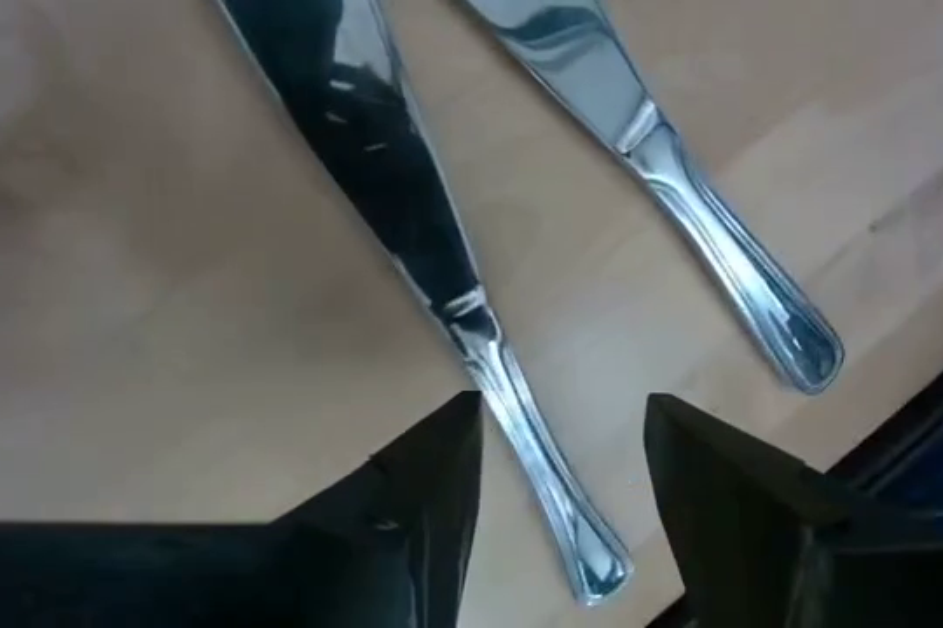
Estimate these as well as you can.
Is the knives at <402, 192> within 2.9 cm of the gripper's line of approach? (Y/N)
N.
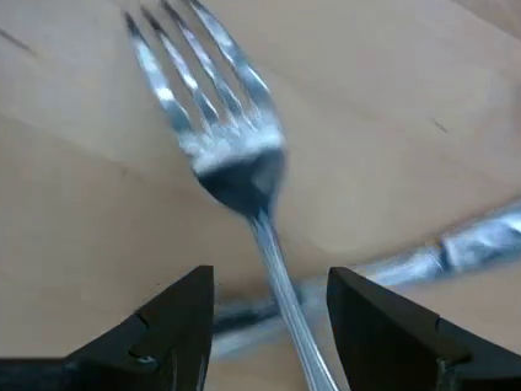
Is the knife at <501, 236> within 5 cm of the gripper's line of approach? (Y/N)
N.
